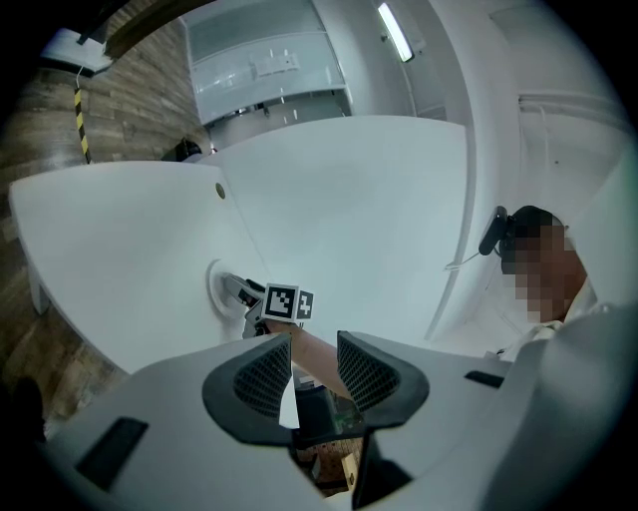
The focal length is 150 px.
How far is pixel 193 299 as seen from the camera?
0.260 meters

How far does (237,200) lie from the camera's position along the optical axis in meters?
0.549

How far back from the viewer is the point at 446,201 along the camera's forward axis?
0.722 m

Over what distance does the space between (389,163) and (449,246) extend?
800 mm

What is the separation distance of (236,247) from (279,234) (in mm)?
216

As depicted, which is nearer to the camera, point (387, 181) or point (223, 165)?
point (223, 165)

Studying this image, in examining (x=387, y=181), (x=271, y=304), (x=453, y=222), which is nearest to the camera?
(x=271, y=304)

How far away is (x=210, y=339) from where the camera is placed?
0.277 m

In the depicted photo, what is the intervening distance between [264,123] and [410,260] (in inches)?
115.85

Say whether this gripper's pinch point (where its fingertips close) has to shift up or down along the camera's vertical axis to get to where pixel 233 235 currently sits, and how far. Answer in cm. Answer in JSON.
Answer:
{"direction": "up", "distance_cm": 12.6}

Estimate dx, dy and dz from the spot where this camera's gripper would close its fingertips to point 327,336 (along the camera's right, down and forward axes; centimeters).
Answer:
(4.8, 60.9, 102.7)

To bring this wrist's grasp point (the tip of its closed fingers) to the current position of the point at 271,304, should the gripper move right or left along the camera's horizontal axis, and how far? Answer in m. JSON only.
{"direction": "left", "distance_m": 0.097}

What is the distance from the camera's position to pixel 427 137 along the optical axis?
53.0 cm

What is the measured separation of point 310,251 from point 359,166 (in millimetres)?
445

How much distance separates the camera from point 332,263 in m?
0.795

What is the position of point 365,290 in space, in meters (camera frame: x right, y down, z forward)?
(0.293, 0.233, 0.950)

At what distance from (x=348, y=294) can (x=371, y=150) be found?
80.2cm

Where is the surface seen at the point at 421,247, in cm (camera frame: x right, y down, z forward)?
(64.1, -5.4, 85.6)

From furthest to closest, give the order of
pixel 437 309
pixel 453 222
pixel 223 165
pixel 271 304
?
1. pixel 437 309
2. pixel 453 222
3. pixel 223 165
4. pixel 271 304

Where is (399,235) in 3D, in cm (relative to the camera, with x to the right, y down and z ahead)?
(43.7, -11.4, 77.8)

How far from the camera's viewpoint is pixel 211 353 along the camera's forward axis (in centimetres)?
6.4

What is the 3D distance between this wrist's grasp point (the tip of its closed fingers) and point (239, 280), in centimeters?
29.6

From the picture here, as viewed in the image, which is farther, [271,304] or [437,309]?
[437,309]

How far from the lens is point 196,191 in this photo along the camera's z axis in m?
0.317

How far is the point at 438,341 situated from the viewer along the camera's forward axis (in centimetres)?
178.4

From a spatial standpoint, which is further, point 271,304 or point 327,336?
point 327,336

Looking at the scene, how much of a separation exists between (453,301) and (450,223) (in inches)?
42.73
